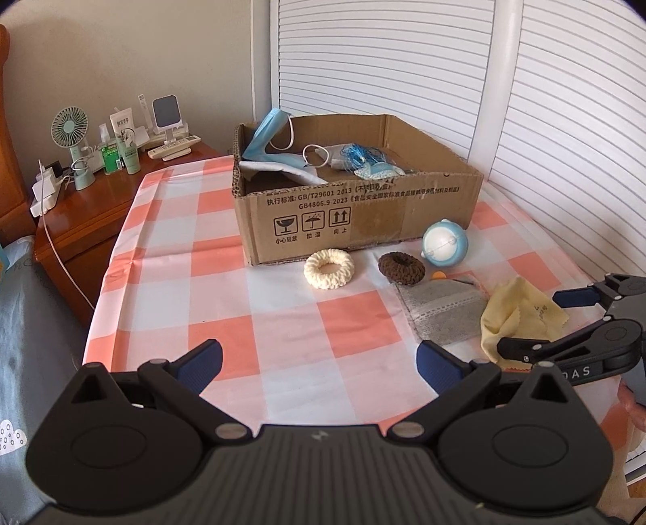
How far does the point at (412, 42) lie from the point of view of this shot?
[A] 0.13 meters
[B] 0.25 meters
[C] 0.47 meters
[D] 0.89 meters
C
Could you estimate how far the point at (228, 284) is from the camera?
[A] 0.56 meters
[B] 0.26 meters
B
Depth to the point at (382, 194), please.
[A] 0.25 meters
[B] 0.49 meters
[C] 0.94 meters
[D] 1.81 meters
A
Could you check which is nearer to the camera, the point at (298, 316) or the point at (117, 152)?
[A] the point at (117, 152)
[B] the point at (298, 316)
B
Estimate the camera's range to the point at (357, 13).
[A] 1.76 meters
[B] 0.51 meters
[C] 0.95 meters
B
